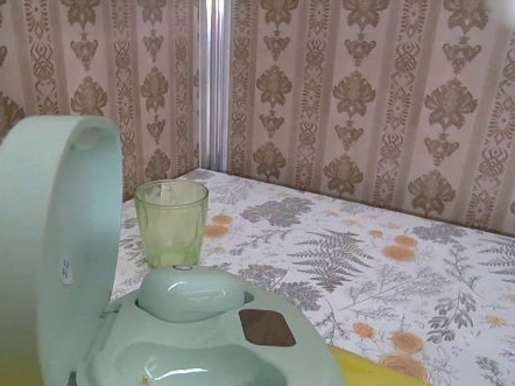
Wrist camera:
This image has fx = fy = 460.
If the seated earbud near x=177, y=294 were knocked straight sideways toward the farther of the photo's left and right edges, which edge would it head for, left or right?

Right

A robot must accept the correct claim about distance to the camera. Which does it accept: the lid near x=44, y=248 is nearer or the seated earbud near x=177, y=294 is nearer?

The lid is nearer

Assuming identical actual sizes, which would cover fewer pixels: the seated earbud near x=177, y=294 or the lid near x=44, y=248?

The seated earbud

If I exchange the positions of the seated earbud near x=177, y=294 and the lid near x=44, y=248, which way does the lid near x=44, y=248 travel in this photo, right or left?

Right

